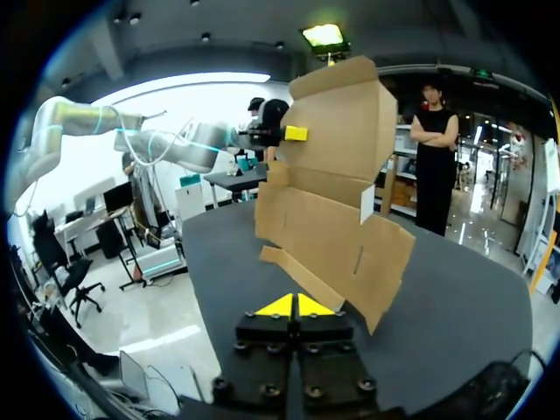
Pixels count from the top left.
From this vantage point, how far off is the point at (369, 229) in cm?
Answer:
The distance from the camera to the point at (369, 229) comes out to 22.1 centimeters.
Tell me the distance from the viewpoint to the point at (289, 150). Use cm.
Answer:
In this image, the depth of the point at (289, 150) is roughly 34.0 centimeters.
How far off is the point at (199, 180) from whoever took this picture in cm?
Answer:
The point at (199, 180) is at a depth of 258.8 centimeters.
